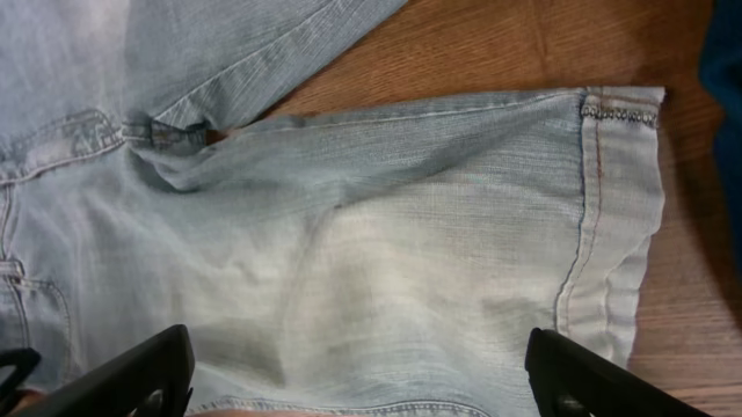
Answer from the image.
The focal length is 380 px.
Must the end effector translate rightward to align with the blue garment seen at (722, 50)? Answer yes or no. yes
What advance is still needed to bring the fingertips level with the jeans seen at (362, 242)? ~0.134 m
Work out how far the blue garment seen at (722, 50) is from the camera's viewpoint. ~0.153 m
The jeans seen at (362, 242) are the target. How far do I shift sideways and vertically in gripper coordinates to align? 0.004 m left, 0.047 m down
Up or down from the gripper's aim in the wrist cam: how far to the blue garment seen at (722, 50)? 0.066 m up
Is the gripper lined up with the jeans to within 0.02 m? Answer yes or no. no
